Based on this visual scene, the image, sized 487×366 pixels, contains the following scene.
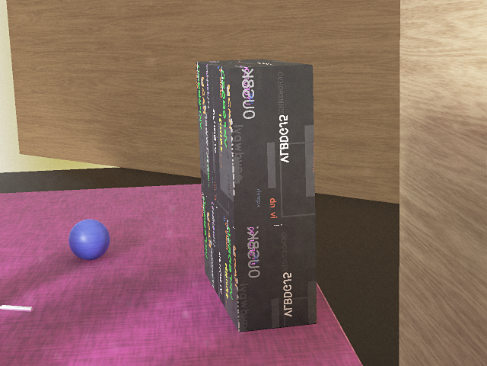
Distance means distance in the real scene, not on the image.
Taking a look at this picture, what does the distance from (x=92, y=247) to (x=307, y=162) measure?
0.28 meters

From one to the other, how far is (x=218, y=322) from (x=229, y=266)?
44 millimetres

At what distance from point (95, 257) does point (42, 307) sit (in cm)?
12.8

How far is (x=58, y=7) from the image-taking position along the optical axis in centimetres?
520.5

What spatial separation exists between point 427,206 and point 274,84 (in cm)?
56.2

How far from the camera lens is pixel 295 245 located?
0.57 metres

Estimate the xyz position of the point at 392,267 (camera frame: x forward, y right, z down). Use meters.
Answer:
(2.761, 0.517, 0.292)

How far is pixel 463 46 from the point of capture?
892mm

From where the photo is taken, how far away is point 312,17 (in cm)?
389.8

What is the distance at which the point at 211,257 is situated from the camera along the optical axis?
675 millimetres

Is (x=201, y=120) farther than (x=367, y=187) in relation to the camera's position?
No

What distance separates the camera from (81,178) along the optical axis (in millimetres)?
4690

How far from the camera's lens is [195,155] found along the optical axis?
4.59 metres

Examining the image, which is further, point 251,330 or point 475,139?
point 475,139

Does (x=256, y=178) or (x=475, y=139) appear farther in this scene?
(x=475, y=139)

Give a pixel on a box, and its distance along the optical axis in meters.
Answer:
(259, 190), 0.561 meters

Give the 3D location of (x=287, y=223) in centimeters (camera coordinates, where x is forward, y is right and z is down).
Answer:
(57.0, 3.1, 2.9)

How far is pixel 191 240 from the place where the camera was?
83.9 centimetres
